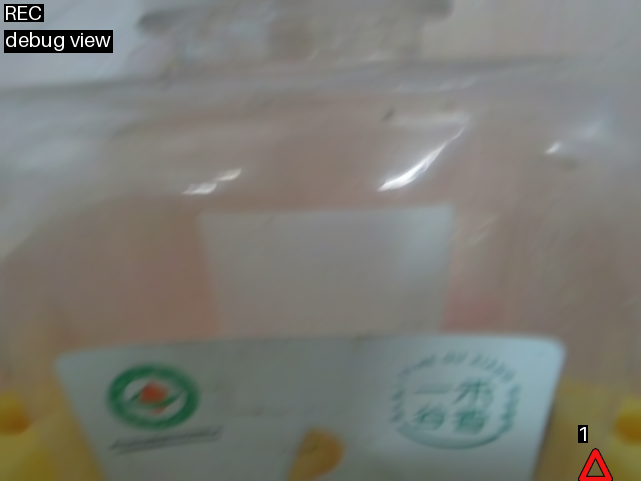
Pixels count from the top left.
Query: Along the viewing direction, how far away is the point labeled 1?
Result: Approx. 6.0 centimeters.
